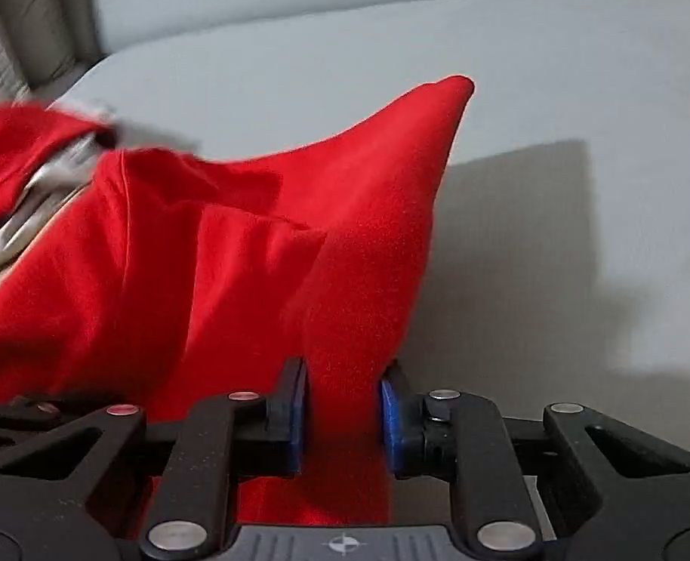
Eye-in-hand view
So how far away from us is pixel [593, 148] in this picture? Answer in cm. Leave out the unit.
33.1
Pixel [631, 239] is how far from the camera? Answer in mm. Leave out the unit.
281
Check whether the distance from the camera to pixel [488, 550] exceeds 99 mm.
no
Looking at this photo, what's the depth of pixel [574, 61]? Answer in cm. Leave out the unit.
39.1
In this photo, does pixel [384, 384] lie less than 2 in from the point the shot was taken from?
no
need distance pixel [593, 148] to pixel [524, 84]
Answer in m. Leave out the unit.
0.092
